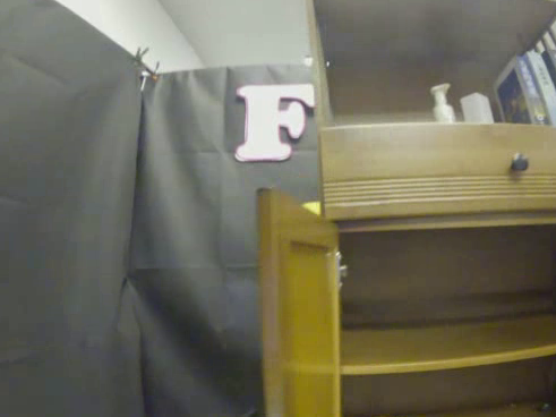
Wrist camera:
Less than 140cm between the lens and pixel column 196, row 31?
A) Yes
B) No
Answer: B
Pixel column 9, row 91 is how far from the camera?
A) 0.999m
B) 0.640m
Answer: B
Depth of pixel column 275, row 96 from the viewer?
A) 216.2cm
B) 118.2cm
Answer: B
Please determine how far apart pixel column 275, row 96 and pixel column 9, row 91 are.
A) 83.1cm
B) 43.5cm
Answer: A
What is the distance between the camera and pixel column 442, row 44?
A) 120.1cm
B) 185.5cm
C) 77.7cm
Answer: C
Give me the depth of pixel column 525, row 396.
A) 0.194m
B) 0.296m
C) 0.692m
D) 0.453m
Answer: C
